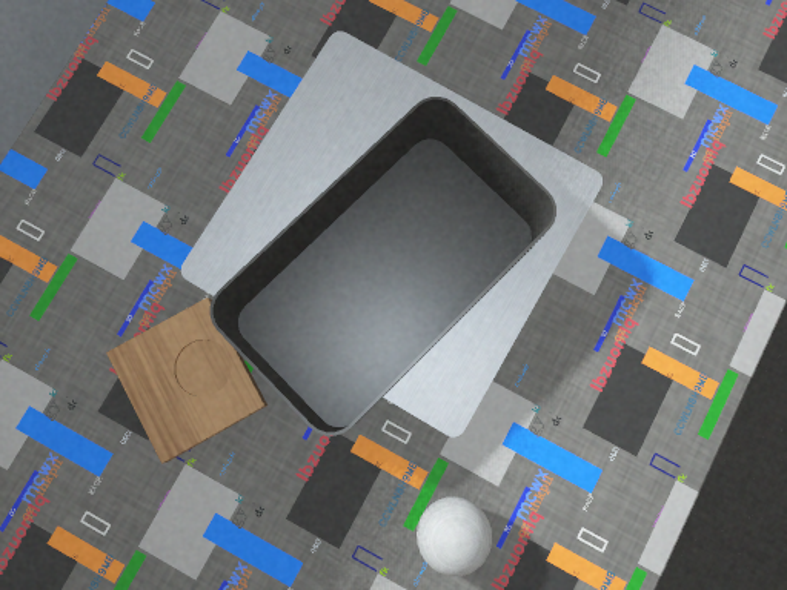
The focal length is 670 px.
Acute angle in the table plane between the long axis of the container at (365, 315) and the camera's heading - 45°
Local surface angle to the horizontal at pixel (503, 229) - 0°
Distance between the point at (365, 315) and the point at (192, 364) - 15 cm
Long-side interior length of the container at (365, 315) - 24 cm
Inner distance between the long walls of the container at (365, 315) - 13 cm
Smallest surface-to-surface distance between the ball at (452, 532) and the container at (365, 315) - 8 cm
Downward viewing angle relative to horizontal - 81°
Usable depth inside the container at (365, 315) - 8 cm
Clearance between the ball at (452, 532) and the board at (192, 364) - 15 cm
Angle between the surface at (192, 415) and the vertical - 90°
